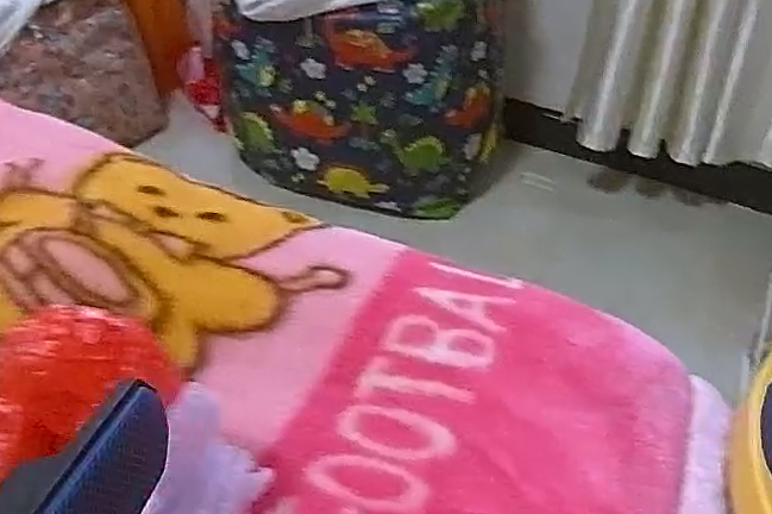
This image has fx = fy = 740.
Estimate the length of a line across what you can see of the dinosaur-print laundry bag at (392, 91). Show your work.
True span: about 51.3 cm
Opposite edges: (225, 113), (502, 77)
Span in the image = sqrt((502 - 225)^2 + (113 - 77)^2) = 279 px
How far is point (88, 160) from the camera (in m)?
0.409
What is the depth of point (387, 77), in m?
1.144
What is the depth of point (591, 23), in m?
1.336
